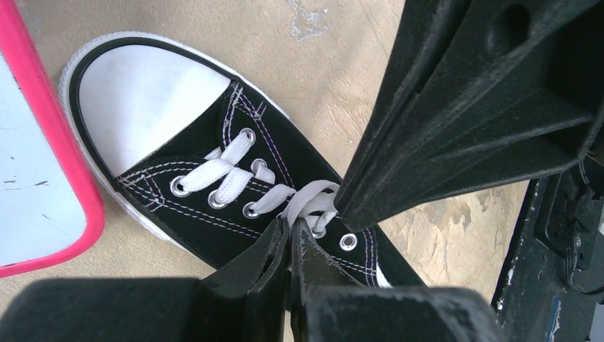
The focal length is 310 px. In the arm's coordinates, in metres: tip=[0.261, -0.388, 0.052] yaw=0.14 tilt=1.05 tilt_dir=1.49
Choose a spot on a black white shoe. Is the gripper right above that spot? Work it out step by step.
Black white shoe: at (202, 157)
Where the gripper would land: (270, 226)
Gap right in the image ≈ -0.042 m
Gap up in the image ≈ 0.030 m
Image right, in the arm's axes = (cos(yaw), sin(yaw)) = (cos(0.14), sin(0.14)) = (0.990, 0.140)
Image up, in the arm's axes = (-sin(yaw), cos(yaw)) = (-0.140, 0.990)
Move = gap right × image right + gap up × image up = -0.042 × (0.990, 0.140) + 0.030 × (-0.140, 0.990) = (-0.046, 0.024) m
New position = tip + move = (0.261, -0.388) + (-0.046, 0.024) = (0.215, -0.364) m
Length of the move = √((-0.046)² + 0.024²) = 0.052 m
Lined up (within 0.02 m)? 0.052 ≥ 0.02, so no
